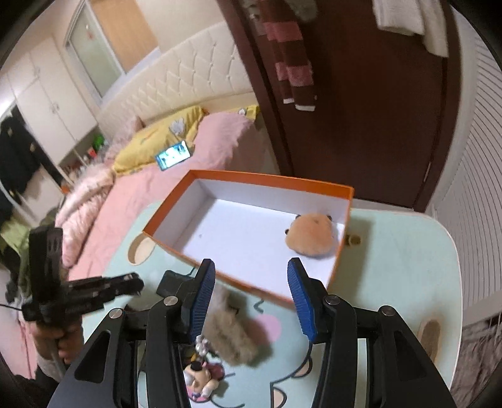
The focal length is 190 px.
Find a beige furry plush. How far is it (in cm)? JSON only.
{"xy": [309, 235], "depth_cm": 20.8}
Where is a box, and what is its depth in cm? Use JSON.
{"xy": [232, 218], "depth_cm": 29.4}
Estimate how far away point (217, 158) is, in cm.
63.5
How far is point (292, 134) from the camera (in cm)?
80.7
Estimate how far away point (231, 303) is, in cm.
21.0
